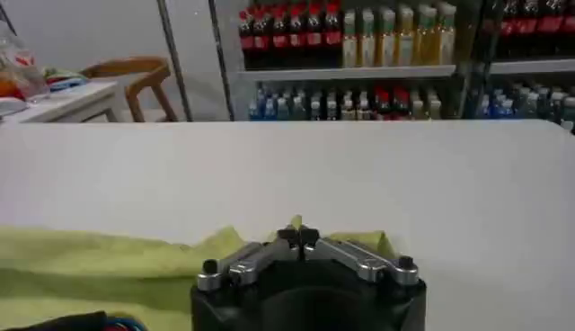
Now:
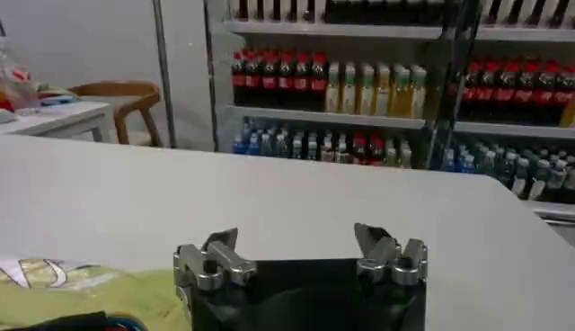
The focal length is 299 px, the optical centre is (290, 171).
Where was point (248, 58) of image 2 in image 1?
[255, 16]
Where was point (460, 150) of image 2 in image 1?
[496, 95]
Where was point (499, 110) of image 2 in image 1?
[544, 43]
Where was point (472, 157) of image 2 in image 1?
[510, 102]
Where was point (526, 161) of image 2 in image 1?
[573, 100]
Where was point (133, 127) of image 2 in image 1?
[146, 105]
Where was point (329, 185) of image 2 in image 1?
[356, 146]
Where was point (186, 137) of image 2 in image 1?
[200, 110]
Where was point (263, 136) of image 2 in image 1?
[279, 100]
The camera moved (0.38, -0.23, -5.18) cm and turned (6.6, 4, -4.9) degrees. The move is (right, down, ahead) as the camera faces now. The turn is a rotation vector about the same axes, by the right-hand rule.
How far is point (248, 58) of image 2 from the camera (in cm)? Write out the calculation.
Same point in image 1: (255, 16)
Lens distortion: small
Without the rotation = (255, 16) rotated by (-6.6, -4, 4.9) degrees = (247, 53)
Disparity in y = 53 - 58 = -5 px, too small to triangulate
Estimated depth ~ 133.5 cm
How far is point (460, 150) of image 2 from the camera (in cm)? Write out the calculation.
Same point in image 1: (496, 95)
Lens distortion: small
Without the rotation = (496, 95) rotated by (-6.6, -4, 4.9) degrees = (467, 149)
Disparity in x = 467 - 460 = 7 px, too small to triangulate
Estimated depth ~ 135.3 cm
